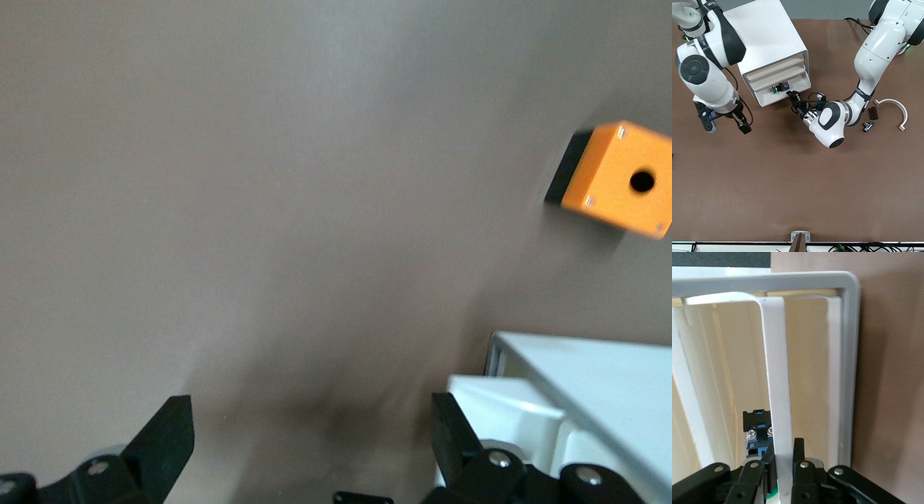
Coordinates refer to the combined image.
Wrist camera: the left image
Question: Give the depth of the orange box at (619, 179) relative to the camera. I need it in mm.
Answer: 328 mm

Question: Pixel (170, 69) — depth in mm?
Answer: 367 mm

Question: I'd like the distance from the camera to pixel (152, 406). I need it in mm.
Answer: 433 mm

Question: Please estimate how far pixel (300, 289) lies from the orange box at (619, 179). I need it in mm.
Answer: 296 mm

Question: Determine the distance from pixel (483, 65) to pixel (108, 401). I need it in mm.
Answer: 506 mm

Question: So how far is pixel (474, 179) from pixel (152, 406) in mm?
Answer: 406 mm

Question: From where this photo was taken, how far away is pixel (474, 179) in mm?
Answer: 388 mm

